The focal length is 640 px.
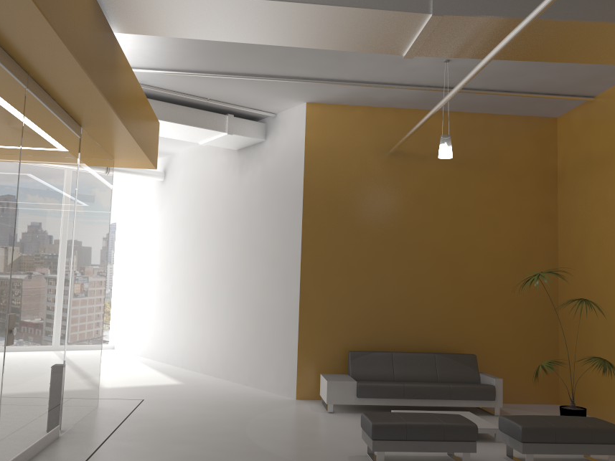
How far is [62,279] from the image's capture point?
21.3 feet

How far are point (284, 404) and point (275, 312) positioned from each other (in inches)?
63.0

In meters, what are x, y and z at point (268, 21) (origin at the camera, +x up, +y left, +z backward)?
(1.91, 0.36, -5.82)

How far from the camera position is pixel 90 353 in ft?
25.4

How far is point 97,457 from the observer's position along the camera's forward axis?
586 cm

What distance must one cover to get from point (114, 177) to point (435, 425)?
12411 millimetres

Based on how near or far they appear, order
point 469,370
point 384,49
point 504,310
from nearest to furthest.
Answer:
point 384,49 < point 469,370 < point 504,310

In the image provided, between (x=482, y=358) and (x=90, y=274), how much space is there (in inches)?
230

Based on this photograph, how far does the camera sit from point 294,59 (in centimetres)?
804

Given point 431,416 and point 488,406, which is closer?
point 431,416

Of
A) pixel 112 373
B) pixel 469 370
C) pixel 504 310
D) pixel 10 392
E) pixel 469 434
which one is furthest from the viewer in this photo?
pixel 112 373

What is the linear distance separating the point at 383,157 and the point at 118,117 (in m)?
4.60

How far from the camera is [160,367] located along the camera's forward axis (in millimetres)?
12626

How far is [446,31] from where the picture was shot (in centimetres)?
588

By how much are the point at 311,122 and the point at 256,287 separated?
2.88m

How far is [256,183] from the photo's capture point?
1086cm

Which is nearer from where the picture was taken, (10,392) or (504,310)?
(10,392)

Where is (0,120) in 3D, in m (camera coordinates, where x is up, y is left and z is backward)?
(0.82, 2.28, -4.70)

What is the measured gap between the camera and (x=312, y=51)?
7.74m

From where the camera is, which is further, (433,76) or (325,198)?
(325,198)

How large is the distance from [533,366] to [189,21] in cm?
721

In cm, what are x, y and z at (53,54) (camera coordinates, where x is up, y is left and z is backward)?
(132, 190, -474)

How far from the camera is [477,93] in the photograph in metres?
8.95
